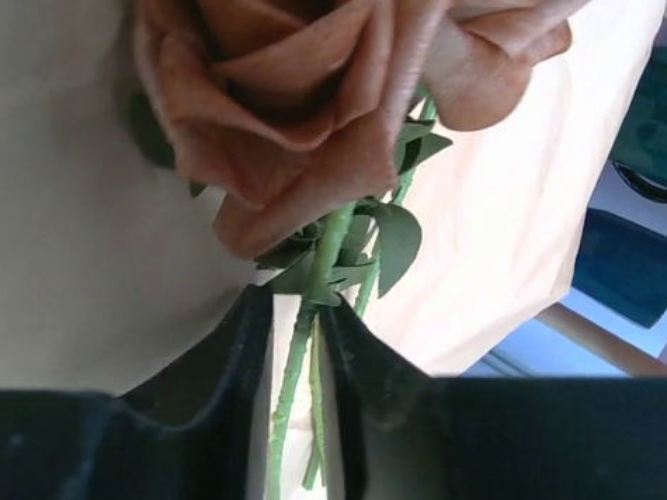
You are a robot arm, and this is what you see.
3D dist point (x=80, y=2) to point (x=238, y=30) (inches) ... 0.9
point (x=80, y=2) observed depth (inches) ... 2.7
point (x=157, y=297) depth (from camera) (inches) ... 4.6
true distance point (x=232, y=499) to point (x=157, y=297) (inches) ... 2.5
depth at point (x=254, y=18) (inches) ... 2.5
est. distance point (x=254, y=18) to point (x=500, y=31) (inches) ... 1.7
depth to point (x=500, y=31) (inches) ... 3.4
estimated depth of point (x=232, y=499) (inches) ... 2.5
